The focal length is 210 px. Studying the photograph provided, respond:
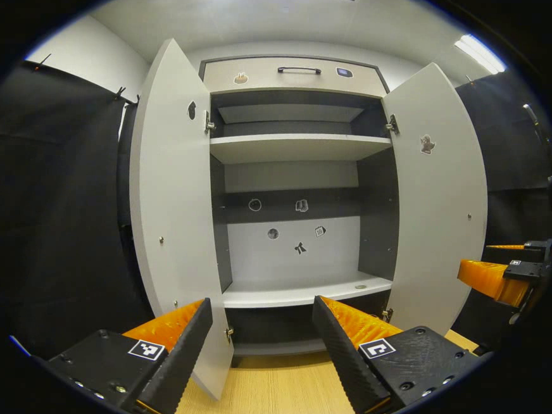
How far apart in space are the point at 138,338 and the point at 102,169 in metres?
0.457

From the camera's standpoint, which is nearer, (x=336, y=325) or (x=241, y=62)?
(x=336, y=325)

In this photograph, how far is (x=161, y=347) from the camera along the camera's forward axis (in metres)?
0.056

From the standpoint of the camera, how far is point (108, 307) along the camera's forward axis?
0.281 metres

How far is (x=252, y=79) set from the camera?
0.778 ft

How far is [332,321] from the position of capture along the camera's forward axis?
0.313 feet

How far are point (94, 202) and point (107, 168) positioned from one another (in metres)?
0.101

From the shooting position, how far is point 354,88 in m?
0.246

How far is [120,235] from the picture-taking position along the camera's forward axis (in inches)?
14.64

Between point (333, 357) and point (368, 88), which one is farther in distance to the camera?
point (368, 88)

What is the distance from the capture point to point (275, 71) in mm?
239

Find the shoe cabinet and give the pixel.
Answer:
(300, 192)

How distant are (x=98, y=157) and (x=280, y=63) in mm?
431

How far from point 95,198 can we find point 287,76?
18.01 inches

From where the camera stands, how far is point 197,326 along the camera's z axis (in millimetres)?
99

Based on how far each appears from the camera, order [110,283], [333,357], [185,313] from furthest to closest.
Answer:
[110,283], [185,313], [333,357]

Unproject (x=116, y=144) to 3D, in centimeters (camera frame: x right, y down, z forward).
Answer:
(-39.7, -18.4, 37.0)

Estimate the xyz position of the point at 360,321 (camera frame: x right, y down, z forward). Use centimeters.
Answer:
(4.8, 7.2, 8.8)
